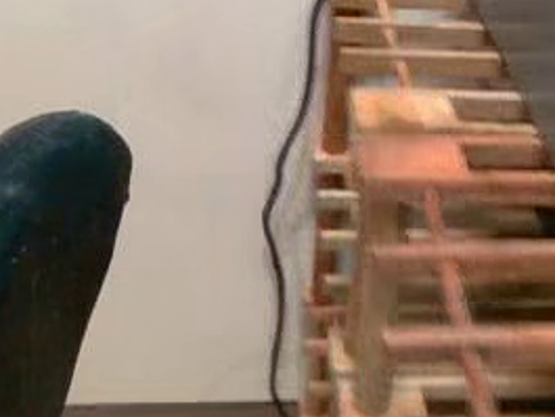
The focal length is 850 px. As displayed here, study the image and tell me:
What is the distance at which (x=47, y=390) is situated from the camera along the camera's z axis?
8.4 cm

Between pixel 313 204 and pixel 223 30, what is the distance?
18.2cm

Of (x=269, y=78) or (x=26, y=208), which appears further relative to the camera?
(x=269, y=78)

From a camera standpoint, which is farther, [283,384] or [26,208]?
[283,384]

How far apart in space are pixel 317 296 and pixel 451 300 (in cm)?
41.4

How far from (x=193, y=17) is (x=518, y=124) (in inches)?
11.46

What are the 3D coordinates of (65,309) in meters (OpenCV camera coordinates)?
(-0.021, 0.010, 0.087)

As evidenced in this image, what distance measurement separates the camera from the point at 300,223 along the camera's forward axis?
0.75m

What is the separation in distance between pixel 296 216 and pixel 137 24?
22.3 cm

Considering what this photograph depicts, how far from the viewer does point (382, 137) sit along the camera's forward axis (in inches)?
15.64

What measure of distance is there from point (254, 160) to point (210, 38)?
0.392 ft

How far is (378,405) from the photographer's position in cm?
42.7

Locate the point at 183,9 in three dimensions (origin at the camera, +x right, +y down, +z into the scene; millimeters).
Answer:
(-70, -147, 620)

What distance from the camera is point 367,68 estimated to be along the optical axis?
543mm

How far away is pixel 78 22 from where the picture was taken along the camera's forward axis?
0.63 m

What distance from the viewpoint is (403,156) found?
0.38 metres

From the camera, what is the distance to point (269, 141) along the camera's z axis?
69.5 cm

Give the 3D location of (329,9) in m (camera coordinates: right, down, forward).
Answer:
(0.038, -0.144, 0.600)

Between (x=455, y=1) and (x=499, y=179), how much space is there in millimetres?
226

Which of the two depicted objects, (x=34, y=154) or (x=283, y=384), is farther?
(x=283, y=384)

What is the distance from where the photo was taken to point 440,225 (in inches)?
14.36
